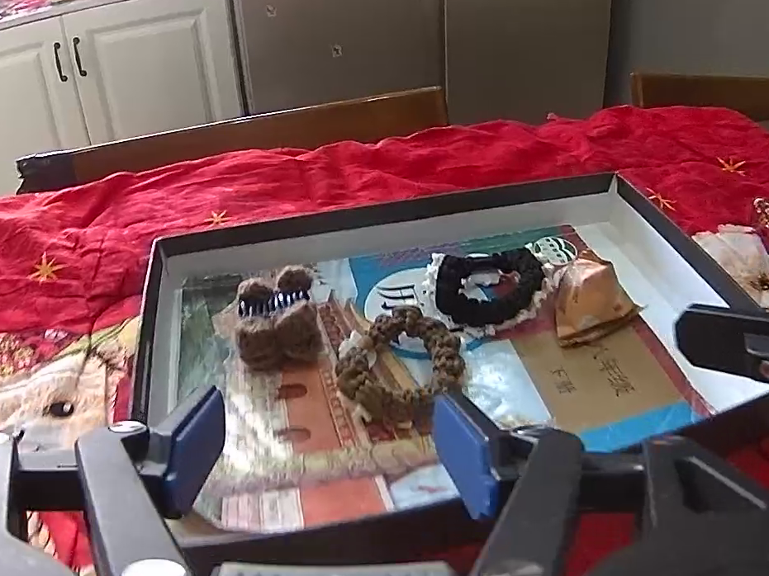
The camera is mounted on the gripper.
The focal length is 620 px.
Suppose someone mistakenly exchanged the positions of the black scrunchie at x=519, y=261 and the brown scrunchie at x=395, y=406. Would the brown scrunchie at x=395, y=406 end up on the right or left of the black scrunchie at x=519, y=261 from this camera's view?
right
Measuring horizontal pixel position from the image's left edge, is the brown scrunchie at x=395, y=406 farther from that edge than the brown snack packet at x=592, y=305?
no
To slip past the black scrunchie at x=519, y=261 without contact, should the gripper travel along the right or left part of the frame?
left
